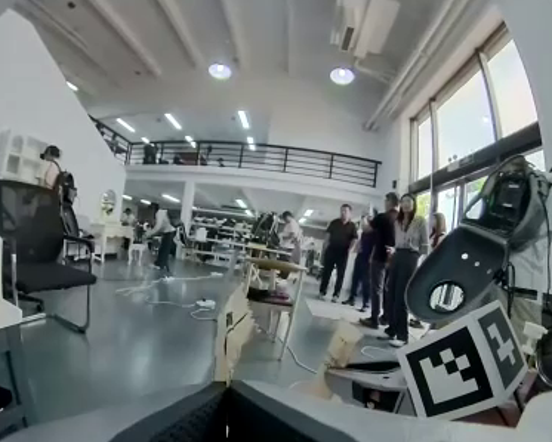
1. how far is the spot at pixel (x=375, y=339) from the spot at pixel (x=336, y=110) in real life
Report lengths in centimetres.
About 589 centimetres
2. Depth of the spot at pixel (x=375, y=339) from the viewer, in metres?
About 2.22 metres
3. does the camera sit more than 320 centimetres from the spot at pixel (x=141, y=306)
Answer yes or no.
No
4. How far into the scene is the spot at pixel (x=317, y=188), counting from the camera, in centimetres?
About 588 centimetres
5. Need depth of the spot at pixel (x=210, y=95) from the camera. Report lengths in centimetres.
About 632 centimetres
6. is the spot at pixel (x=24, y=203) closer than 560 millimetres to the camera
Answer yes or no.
No
